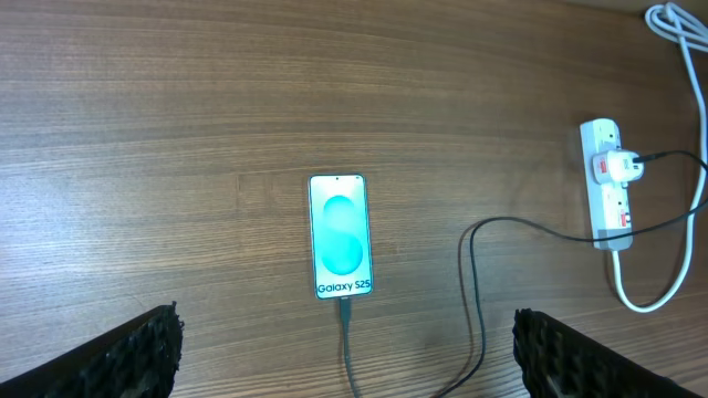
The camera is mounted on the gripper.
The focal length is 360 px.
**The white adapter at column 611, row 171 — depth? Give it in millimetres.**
517

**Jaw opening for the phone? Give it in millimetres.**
70

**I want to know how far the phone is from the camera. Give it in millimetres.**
435

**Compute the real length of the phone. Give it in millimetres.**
142

